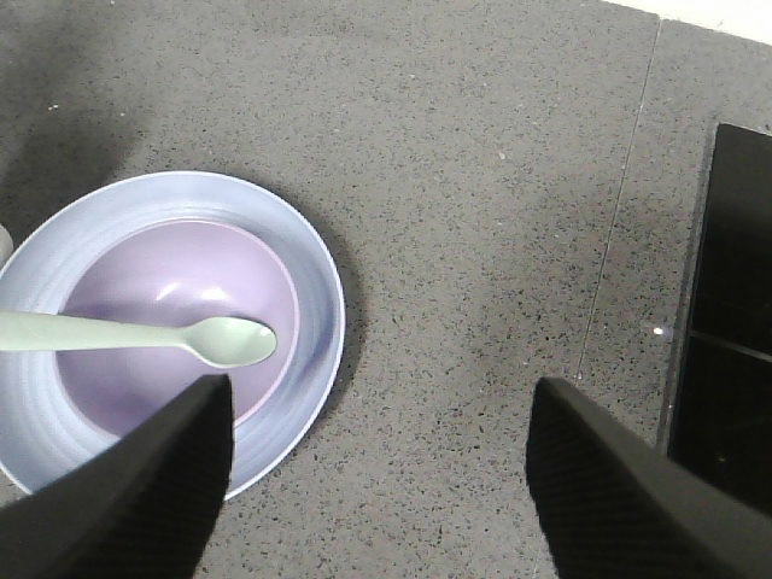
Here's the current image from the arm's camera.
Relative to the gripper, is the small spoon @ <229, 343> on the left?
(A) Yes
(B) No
A
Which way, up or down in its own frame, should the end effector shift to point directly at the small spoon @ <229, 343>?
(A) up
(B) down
B
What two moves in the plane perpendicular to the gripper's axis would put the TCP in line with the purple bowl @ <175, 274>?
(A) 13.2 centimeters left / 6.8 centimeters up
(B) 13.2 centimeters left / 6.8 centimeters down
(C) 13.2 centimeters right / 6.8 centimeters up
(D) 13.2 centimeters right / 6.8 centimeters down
B
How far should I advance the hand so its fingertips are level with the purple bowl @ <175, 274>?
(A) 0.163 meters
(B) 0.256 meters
B
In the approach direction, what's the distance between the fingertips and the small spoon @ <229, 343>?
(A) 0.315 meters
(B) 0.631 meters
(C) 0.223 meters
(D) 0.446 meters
C
